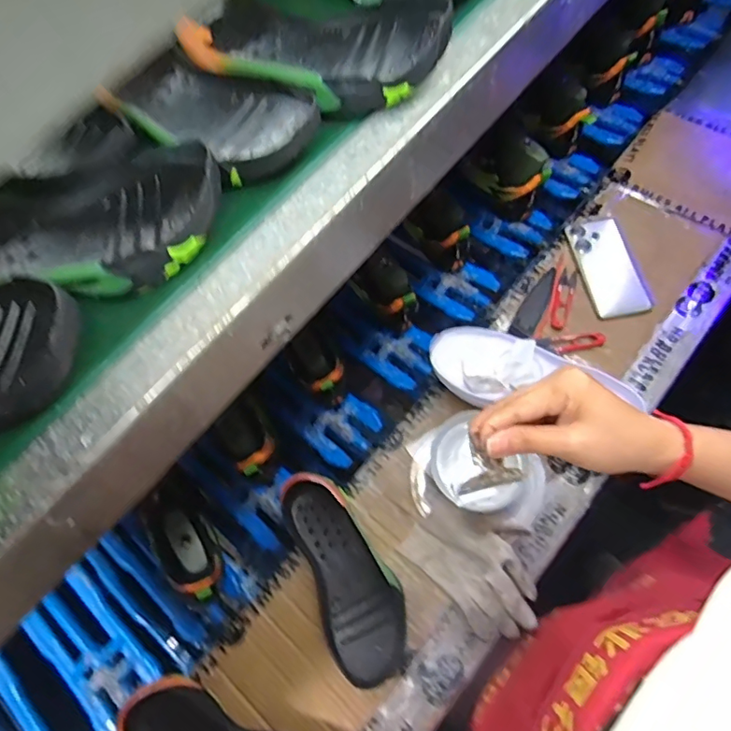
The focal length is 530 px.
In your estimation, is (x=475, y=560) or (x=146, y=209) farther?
(x=475, y=560)

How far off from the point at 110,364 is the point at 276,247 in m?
0.13

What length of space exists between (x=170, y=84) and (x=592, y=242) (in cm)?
57.5

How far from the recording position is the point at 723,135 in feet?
2.62

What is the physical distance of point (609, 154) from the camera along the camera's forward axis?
0.91m

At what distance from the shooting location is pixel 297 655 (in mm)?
595

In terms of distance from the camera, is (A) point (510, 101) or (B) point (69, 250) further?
(A) point (510, 101)

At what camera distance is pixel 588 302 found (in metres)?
0.71

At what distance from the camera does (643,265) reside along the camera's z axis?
0.72m

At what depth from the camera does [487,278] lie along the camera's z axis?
80.1 centimetres

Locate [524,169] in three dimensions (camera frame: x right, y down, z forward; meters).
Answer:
(0.229, -0.281, 0.760)

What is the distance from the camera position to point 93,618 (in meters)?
0.70

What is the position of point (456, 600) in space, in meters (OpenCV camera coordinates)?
(0.102, 0.263, 0.592)

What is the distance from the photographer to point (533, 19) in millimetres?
439

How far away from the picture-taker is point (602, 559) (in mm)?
1280

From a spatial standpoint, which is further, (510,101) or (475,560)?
(475,560)

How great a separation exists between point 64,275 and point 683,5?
1.07 m

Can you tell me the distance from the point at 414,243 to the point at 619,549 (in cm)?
85.9

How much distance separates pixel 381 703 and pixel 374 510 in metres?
0.20

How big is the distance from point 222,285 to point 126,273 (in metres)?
0.06

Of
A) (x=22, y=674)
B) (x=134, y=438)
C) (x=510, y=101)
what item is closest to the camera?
(x=134, y=438)

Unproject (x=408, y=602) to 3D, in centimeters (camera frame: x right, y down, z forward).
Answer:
(4.9, 26.9, 60.0)

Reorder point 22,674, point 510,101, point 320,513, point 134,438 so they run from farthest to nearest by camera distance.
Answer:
1. point 22,674
2. point 320,513
3. point 510,101
4. point 134,438
